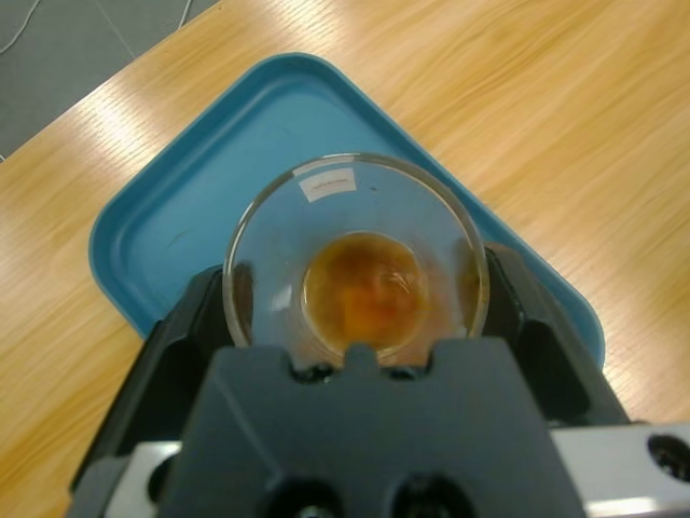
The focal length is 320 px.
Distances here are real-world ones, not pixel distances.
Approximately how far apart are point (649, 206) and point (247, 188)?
21.9 cm

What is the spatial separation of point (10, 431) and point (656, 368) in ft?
1.158

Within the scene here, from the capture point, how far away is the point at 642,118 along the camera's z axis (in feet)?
0.573

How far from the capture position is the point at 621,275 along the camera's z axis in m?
0.167

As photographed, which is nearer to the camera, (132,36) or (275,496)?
(275,496)

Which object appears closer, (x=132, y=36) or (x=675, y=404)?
(x=675, y=404)

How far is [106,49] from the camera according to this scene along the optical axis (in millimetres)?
1064

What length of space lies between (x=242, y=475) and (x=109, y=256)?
179mm

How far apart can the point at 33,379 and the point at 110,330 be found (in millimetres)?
53

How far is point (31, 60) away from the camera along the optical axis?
107.4 cm

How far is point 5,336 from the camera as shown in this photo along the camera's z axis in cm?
17.7

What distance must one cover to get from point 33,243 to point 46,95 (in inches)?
54.04

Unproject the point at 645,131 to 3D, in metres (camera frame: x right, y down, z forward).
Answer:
(0.163, -0.083, 0.174)

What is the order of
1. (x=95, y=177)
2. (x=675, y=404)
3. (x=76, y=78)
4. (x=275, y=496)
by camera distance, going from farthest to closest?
(x=76, y=78) → (x=95, y=177) → (x=675, y=404) → (x=275, y=496)

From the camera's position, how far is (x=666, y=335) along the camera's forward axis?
0.163 metres

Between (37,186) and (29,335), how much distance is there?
0.086m

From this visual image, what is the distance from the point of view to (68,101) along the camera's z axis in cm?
105.1

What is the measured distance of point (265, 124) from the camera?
18.0cm

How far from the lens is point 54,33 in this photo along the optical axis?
108.0cm

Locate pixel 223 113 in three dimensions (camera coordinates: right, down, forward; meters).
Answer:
(-0.070, -0.091, 0.175)

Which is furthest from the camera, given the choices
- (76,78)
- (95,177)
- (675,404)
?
(76,78)

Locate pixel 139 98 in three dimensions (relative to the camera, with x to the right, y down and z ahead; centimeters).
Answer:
(-12.6, -10.7, 18.7)

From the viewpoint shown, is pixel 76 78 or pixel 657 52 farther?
pixel 76 78
